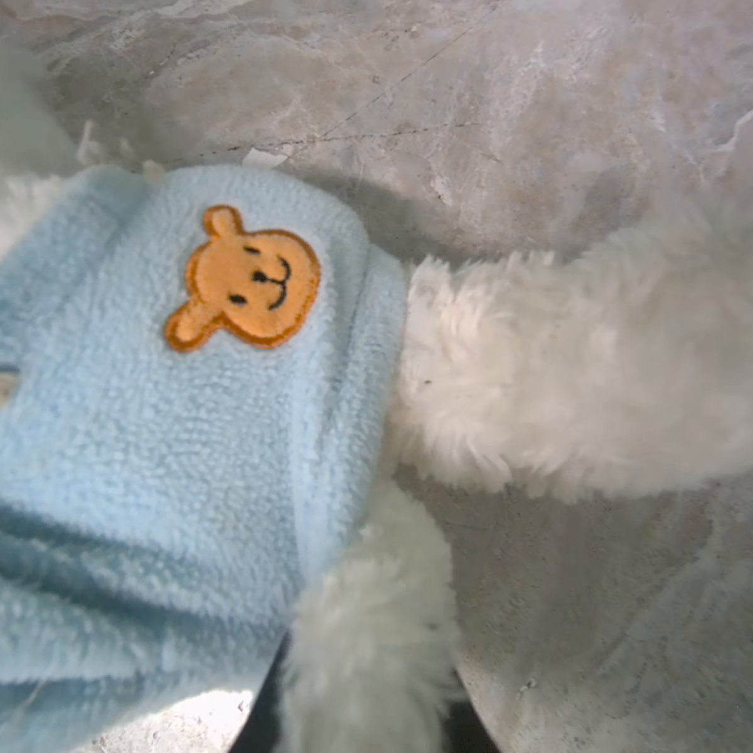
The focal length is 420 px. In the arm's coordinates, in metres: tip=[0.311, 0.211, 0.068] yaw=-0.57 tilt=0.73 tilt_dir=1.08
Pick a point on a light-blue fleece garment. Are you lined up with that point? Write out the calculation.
Light-blue fleece garment: pixel (130, 424)
Where the gripper would land, going straight down: (366, 563)
Offset right in the picture ~ -0.044 m
Offset up in the picture ~ 0.037 m
Picture right, in the arm's axes = (cos(yaw), sin(yaw)) = (cos(-0.57), sin(-0.57)) = (0.842, -0.540)
Picture up, in the arm's axes = (-sin(yaw), cos(yaw)) = (0.540, 0.842)
Move = offset right * picture right + offset up * picture up = -0.044 * (0.842, -0.540) + 0.037 * (0.540, 0.842) = (-0.017, 0.055) m
New position = tip + move = (0.311, 0.211) + (-0.017, 0.055) = (0.294, 0.266) m
Distance to move = sqrt((-0.017)**2 + 0.055**2) = 0.058 m
Lined up (within 0.02 m)? 0.058 >= 0.02, so no
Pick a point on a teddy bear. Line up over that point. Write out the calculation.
Teddy bear: pixel (620, 364)
Where the gripper would land, going straight down: (366, 563)
Offset right in the picture ~ 0.062 m
Offset up in the picture ~ 0.052 m
Picture right, in the arm's axes = (cos(yaw), sin(yaw)) = (cos(-0.57), sin(-0.57)) = (0.842, -0.540)
Picture up, in the arm's axes = (-sin(yaw), cos(yaw)) = (0.540, 0.842)
Move = offset right * picture right + offset up * picture up = 0.062 * (0.842, -0.540) + 0.052 * (0.540, 0.842) = (0.080, 0.010) m
New position = tip + move = (0.311, 0.211) + (0.080, 0.010) = (0.391, 0.221) m
Distance to move = sqrt(0.080**2 + 0.010**2) = 0.081 m
Lined up before moving (within 0.02 m)? 0.081 >= 0.02, so no
